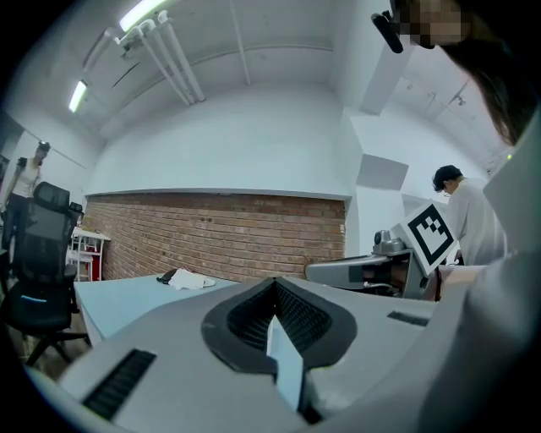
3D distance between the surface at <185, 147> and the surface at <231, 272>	124.9 cm.
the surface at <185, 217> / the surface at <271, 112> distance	129.9 cm.
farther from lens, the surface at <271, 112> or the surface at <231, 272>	The surface at <271, 112>.
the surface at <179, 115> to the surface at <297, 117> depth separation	21.1 cm.
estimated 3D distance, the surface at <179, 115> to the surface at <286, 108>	142.4 cm.
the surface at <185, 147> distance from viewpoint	104.5 cm.
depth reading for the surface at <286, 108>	106.3 cm.
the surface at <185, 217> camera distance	100.8 cm.
